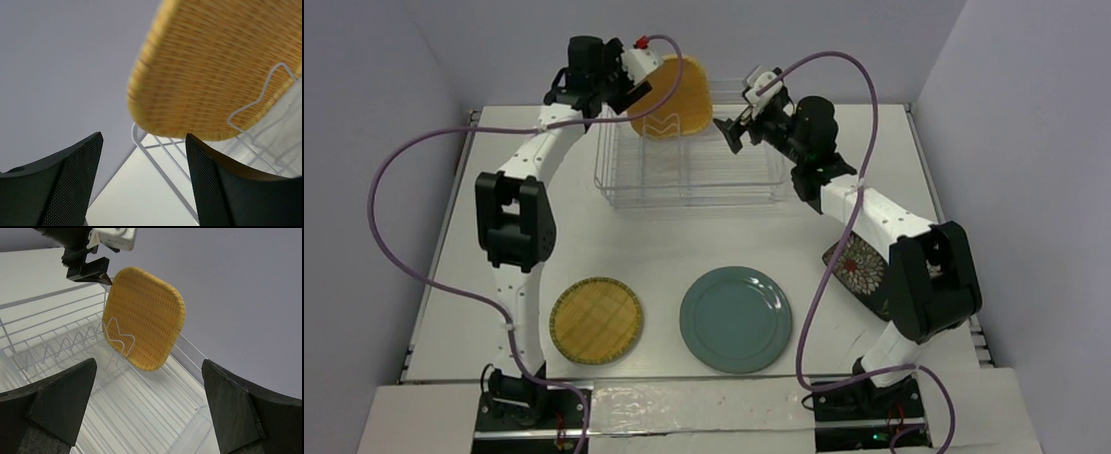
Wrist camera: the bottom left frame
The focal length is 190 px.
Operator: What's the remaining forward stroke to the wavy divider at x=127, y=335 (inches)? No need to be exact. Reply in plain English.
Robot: The forward distance from the fingertips along the approach axis to the wavy divider at x=127, y=335 is 8 inches.
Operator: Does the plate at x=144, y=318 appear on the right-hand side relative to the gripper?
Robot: no
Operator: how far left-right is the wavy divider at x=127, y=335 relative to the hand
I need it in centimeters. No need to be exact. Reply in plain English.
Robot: The lateral shift required before the jaws line up with the wavy divider at x=127, y=335 is 6 centimeters left.
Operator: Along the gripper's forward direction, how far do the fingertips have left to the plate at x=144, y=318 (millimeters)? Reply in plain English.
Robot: The plate at x=144, y=318 lies ahead of the gripper tips, along the gripper axis, by 199 millimeters.
